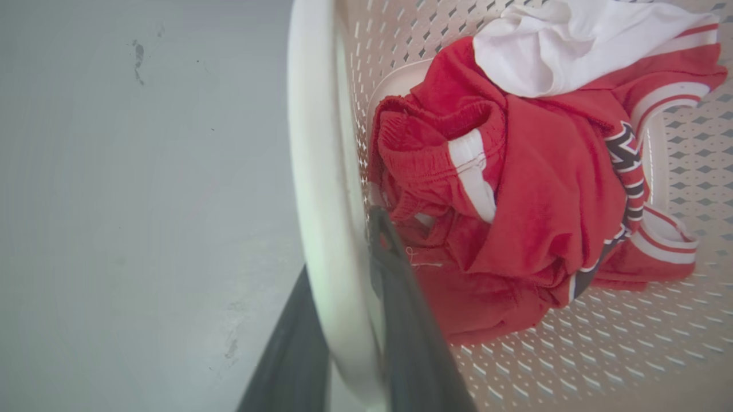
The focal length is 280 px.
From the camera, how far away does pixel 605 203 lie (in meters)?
0.183

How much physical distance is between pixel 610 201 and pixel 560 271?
2.36 inches

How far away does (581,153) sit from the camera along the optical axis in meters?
0.172

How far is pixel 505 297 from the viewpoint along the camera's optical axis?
0.641 feet

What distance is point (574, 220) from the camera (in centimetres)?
16.5

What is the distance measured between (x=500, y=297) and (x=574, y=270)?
5.0cm

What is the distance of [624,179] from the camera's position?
0.636 ft

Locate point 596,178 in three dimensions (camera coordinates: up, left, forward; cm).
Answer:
(1.1, -15.7, 18.6)

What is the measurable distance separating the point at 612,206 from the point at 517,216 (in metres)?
0.081

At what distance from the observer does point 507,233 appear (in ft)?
0.561

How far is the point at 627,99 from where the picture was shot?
0.686 feet

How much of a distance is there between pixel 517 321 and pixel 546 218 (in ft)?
0.275

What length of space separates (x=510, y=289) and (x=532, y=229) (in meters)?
0.053

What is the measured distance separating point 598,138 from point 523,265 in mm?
103

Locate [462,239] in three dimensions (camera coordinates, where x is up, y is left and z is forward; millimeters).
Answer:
(-29, -65, 185)

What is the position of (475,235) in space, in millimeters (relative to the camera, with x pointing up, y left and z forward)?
(-26, -72, 183)

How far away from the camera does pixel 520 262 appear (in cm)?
17.7

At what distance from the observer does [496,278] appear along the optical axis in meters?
0.198
